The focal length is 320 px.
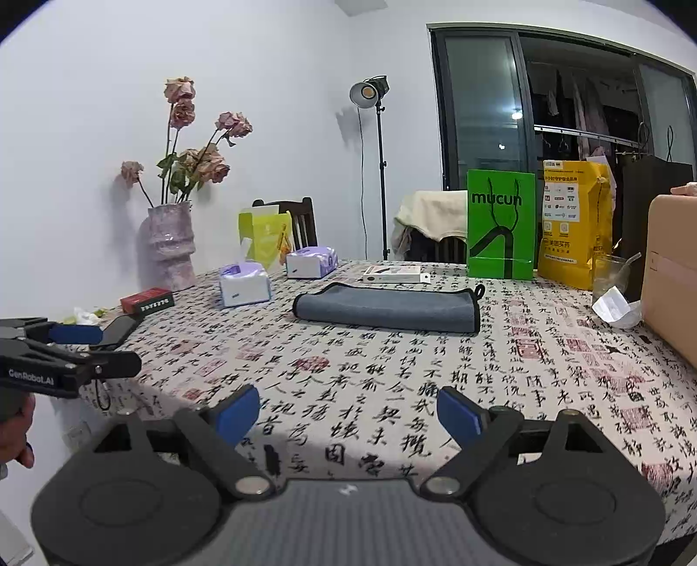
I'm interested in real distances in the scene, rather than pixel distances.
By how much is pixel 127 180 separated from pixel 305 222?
3.184 ft

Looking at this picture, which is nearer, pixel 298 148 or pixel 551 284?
pixel 551 284

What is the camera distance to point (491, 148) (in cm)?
193.0

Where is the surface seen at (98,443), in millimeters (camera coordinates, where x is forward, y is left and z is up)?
(60, 66, -34)

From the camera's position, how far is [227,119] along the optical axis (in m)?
0.687

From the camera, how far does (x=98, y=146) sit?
22.09 inches

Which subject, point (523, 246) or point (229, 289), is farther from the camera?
point (523, 246)

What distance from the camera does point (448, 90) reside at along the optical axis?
5.988 ft

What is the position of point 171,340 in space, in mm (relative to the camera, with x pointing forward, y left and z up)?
(471, 293, -43)

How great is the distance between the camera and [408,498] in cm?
5.2

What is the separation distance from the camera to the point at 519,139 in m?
1.809

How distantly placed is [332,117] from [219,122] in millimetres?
1259

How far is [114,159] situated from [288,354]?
0.751 meters

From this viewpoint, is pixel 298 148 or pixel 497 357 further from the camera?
pixel 298 148

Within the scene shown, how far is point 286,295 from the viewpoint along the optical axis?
684mm

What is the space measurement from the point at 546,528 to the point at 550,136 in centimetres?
328.3

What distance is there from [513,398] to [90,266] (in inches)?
35.83

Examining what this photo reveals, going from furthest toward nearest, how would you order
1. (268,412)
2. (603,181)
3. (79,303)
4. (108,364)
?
(79,303), (603,181), (268,412), (108,364)

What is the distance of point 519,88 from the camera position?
1.617m

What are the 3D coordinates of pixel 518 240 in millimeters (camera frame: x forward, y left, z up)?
(702, -409, 178)

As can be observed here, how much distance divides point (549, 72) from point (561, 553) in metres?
3.901

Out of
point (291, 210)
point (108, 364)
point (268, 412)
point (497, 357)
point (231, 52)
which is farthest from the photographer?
point (291, 210)

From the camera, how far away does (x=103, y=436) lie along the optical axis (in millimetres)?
64
